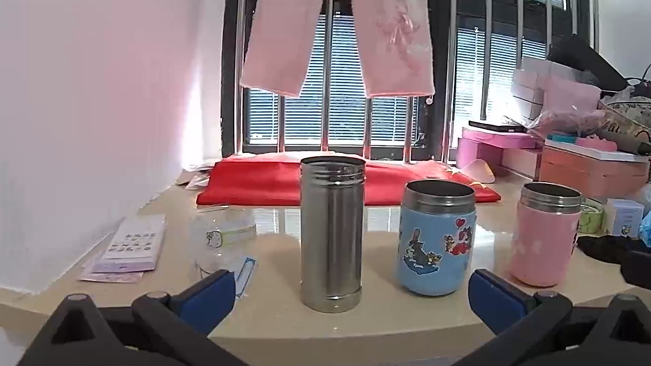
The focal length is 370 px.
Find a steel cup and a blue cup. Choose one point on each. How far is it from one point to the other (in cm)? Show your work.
Steel cup: at (332, 232), depth ≈ 33.5 cm
Blue cup: at (435, 240), depth ≈ 35.5 cm
Difference across the image ≈ 10.1 cm
Depth difference = 35.5 − 33.5 = 2.0 cm
Total distance = √(difference across the image² + depth difference²) = √(10.1² + 2.0²) = 10.3 cm
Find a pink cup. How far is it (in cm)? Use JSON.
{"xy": [545, 235], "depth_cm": 37.4}
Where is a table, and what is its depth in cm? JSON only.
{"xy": [109, 286], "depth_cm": 34.8}
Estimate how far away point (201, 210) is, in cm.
64.5
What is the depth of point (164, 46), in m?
0.713
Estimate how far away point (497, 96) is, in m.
1.154
